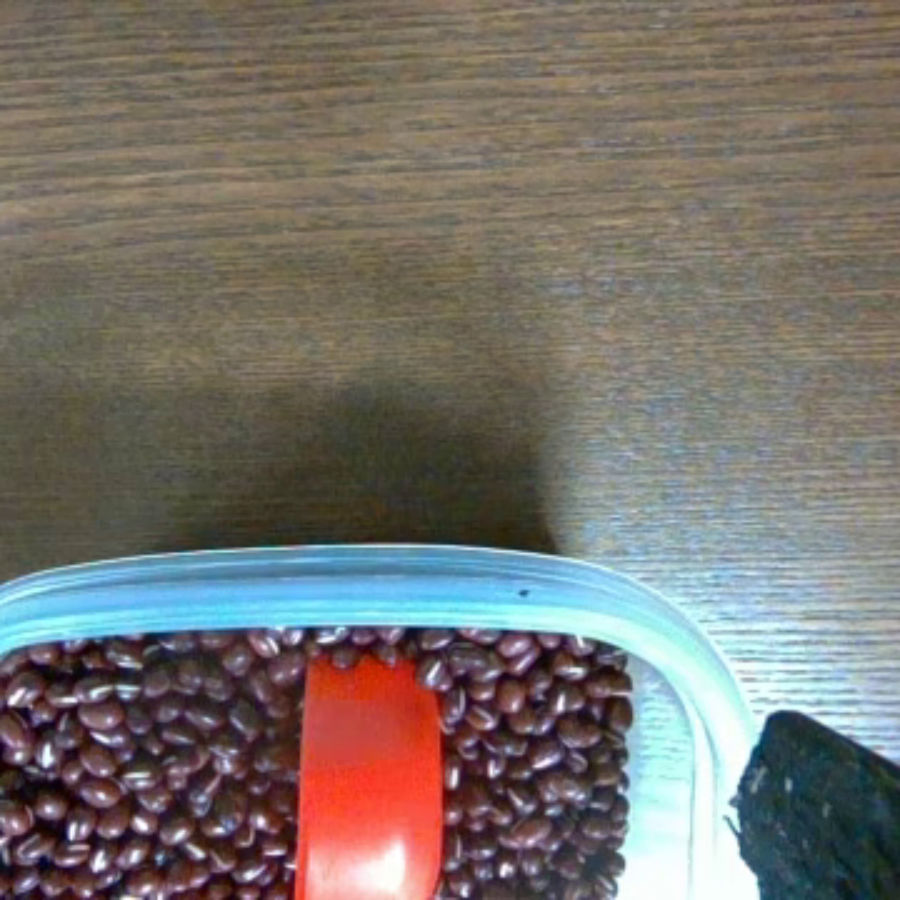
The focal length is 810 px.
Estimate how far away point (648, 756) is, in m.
0.219
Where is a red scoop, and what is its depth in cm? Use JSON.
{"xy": [371, 723], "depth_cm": 16.3}
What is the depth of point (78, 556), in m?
0.218
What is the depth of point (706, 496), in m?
0.206
